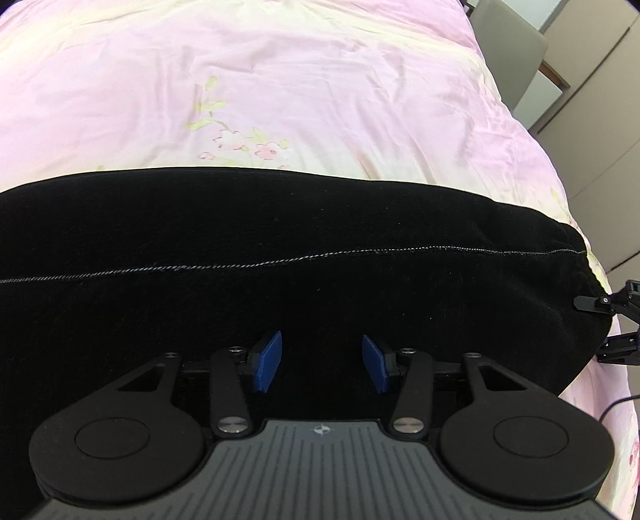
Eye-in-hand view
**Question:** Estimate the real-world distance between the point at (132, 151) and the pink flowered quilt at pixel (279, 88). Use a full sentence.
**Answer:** Measured point to point, the point at (132, 151) and the pink flowered quilt at pixel (279, 88) are 15.4 centimeters apart.

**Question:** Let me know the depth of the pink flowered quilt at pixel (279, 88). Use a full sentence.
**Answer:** The range from the camera to the pink flowered quilt at pixel (279, 88) is 25.3 centimeters.

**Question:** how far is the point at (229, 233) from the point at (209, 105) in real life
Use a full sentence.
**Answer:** Between the point at (209, 105) and the point at (229, 233), the distance is 14.6 centimeters.

